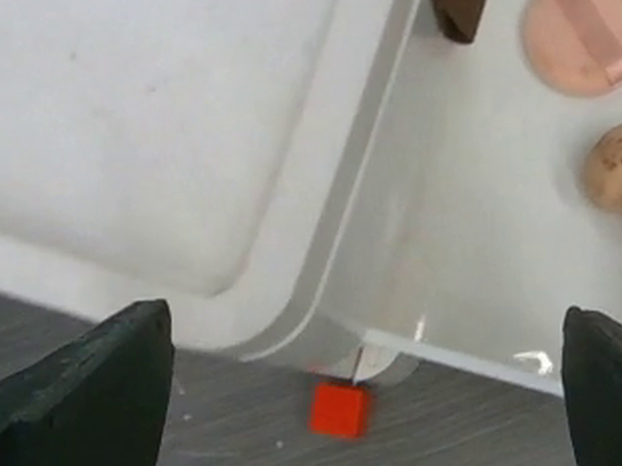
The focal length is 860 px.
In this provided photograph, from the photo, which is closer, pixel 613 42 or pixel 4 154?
pixel 4 154

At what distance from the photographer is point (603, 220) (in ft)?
1.21

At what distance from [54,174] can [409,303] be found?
17.5 centimetres

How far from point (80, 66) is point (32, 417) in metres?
0.19

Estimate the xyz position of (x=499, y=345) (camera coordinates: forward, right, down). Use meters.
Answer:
(0.372, 0.083, 0.049)

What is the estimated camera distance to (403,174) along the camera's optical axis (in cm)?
30.9

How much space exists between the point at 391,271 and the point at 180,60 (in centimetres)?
15.6

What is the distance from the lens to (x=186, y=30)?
26.3cm

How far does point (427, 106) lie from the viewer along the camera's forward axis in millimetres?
313

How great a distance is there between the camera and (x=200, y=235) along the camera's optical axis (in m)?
0.25

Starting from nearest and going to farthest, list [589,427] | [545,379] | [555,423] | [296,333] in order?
[589,427] < [296,333] < [545,379] < [555,423]

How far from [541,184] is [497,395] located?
0.13 meters

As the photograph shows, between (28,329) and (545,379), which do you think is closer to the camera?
(545,379)

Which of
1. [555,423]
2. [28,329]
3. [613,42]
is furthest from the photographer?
[28,329]

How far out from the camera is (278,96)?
0.25 m

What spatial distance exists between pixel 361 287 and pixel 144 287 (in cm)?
9.0

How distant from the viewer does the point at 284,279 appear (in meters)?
0.23

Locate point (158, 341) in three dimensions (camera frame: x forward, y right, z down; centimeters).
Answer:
(14.2, -2.4, 1.7)

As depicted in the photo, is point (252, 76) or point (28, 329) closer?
point (252, 76)

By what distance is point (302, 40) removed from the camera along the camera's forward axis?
0.829ft

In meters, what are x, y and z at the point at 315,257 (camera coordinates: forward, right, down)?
(0.238, 0.002, 0.007)

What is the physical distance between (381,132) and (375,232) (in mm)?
44

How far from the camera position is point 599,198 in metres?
0.35
